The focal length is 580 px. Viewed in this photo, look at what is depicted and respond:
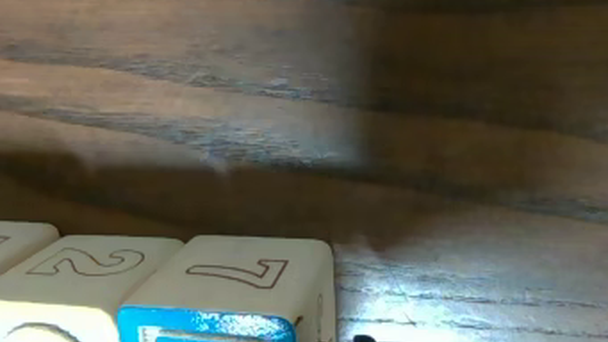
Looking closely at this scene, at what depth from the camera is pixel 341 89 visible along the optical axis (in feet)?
0.346

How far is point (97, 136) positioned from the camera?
0.395 ft

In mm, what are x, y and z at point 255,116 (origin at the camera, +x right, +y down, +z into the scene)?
(-9, -10, 111)

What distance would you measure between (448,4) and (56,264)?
0.086 meters

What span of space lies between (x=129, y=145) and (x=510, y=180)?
7.5cm

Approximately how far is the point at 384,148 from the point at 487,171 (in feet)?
0.062

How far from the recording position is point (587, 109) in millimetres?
96

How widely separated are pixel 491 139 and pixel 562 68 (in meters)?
0.017

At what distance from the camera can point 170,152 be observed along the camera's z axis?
0.117 metres

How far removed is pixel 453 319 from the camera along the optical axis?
0.112m

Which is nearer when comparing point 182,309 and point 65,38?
point 182,309

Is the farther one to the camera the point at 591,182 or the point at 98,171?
the point at 98,171

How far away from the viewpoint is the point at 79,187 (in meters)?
0.125

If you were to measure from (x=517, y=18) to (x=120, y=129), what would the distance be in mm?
78

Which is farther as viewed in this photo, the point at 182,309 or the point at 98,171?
the point at 98,171

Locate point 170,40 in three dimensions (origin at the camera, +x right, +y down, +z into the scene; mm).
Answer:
(-25, -25, 111)

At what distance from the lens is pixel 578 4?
3.64 inches

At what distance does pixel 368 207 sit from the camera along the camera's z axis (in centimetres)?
11.0

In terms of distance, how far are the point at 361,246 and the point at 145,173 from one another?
1.83 inches

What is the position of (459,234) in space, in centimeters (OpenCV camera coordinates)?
(2.9, 1.2, 10.7)

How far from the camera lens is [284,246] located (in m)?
0.112
